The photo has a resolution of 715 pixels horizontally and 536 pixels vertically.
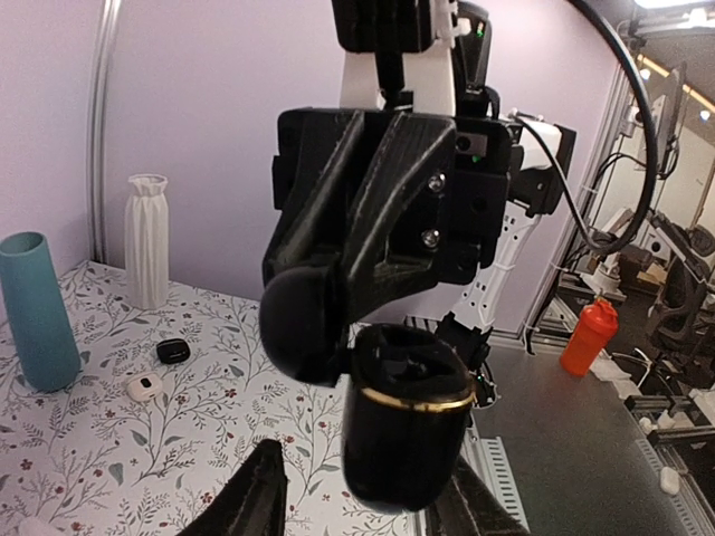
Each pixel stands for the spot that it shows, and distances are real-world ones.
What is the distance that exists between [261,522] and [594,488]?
0.626m

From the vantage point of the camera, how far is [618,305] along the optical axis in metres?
1.200

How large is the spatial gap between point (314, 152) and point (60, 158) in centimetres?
73.6

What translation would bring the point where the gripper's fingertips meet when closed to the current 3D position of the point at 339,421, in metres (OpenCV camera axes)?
(-0.022, 0.179, 0.429)

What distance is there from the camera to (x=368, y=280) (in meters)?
0.092

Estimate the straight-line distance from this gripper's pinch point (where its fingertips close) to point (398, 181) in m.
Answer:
0.076

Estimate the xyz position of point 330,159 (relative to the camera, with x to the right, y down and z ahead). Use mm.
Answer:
(-7, -32, 114)

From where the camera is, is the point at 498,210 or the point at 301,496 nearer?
the point at 498,210

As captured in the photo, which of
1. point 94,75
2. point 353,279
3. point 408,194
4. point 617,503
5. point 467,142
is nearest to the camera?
point 353,279

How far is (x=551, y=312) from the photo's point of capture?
1.011 m

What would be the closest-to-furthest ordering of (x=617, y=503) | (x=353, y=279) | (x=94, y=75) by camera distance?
(x=353, y=279) → (x=617, y=503) → (x=94, y=75)

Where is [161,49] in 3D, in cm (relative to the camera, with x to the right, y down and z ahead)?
(-37.3, -41.4, 59.7)

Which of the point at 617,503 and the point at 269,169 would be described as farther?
the point at 269,169

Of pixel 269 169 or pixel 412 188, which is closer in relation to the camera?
pixel 412 188

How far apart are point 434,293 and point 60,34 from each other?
35.84 inches

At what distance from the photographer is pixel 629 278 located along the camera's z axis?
354.6cm

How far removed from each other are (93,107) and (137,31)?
18.0 centimetres

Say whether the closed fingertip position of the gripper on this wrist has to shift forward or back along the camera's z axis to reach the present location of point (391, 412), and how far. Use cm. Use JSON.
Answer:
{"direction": "back", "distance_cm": 3.9}

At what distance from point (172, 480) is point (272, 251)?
0.425 m

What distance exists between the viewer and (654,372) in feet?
6.955

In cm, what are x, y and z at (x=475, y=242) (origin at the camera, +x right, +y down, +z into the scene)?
(5.0, -0.8, 15.1)

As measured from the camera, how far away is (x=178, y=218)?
2.430 feet

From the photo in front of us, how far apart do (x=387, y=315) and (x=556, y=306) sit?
0.603 metres

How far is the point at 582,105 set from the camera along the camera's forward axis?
0.622m

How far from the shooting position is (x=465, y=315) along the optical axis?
0.541m

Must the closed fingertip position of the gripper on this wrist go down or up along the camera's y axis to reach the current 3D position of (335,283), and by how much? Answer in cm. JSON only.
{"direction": "up", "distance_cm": 4.8}

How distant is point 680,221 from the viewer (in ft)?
10.322
